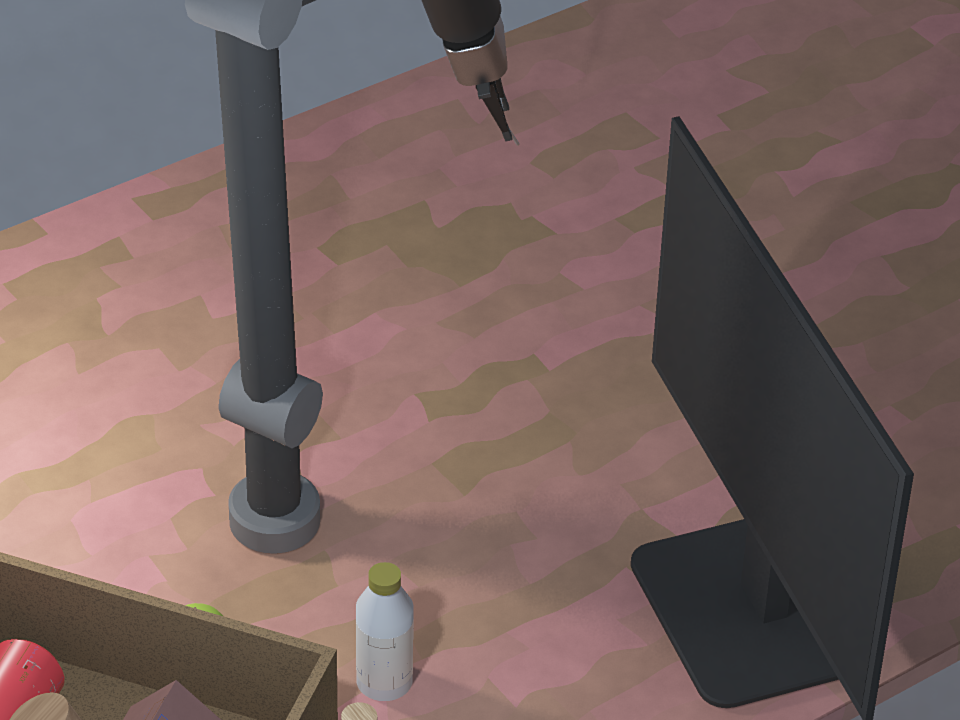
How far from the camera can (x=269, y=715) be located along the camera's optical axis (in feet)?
9.262

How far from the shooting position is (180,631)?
2.789 m

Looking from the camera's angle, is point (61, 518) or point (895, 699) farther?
point (895, 699)

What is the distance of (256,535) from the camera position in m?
2.978

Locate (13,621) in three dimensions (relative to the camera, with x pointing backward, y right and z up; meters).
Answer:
(-2.867, -0.439, -0.246)

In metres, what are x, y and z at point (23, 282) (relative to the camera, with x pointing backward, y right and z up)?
(-3.286, -0.493, 0.084)

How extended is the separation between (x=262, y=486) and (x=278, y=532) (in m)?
0.050

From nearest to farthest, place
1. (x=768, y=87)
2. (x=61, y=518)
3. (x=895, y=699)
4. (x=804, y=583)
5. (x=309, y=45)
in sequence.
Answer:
1. (x=804, y=583)
2. (x=61, y=518)
3. (x=768, y=87)
4. (x=895, y=699)
5. (x=309, y=45)

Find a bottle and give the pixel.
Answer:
(384, 635)

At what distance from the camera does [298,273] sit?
3.307 m

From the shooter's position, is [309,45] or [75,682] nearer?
[75,682]

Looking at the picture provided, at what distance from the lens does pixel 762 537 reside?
9.348 feet

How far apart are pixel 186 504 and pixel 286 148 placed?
1.894ft

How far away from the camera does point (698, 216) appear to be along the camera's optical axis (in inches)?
111.28

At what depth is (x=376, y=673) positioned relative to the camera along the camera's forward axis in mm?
2833

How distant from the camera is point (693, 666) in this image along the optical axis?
2.885 m

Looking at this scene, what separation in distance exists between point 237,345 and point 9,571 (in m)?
0.486

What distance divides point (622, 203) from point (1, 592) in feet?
3.005
